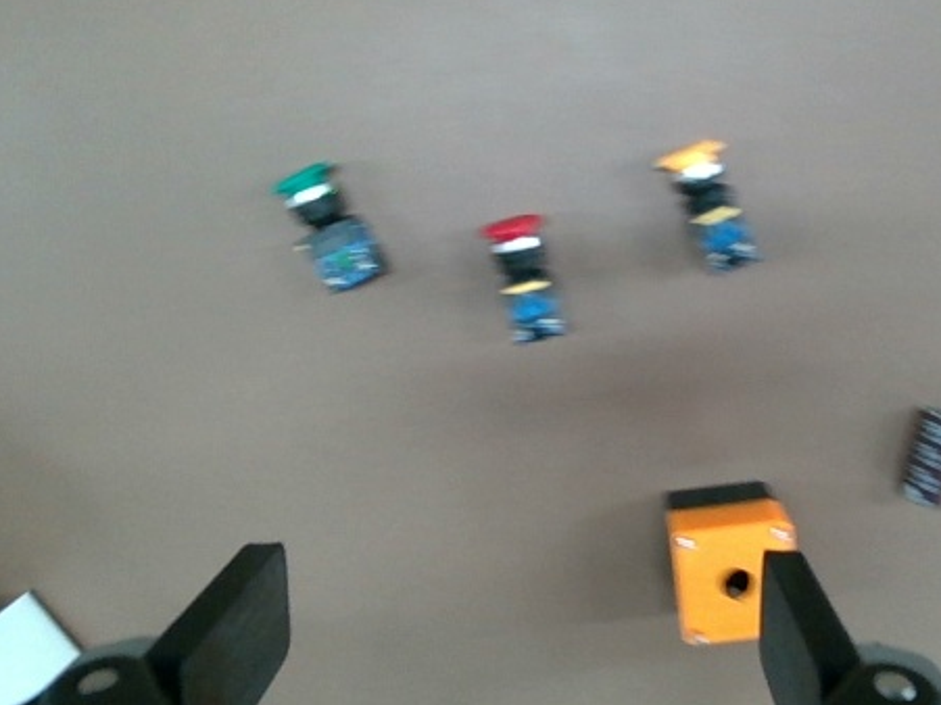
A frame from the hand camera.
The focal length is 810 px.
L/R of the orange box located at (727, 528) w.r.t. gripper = Right
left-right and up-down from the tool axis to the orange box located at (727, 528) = Right: 10.3 cm; down: 13.7 cm
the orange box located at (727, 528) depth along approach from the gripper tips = 32.6 cm
